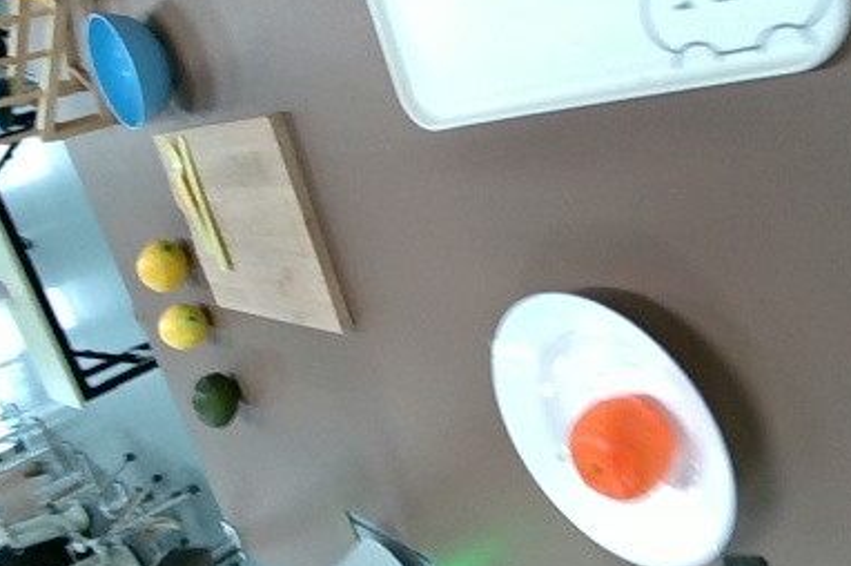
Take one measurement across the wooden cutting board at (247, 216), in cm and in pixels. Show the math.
True span ≈ 23.5 cm
Endpoints: (220, 125), (279, 319)
Span in the image = √((279 − 220)² + (319 − 125)²) = 203 px
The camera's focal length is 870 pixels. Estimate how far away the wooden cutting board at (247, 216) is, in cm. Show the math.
Distance from the camera = focal length × true span ÷ span in the image = 870 × 23.5 ÷ 203 = 100.7 cm
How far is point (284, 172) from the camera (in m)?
0.871
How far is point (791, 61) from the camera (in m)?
0.444
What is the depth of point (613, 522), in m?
0.667
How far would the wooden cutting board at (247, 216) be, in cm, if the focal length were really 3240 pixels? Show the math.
Distance from the camera = focal length × true span ÷ span in the image = 3240 × 23.5 ÷ 203 = 375.1 cm
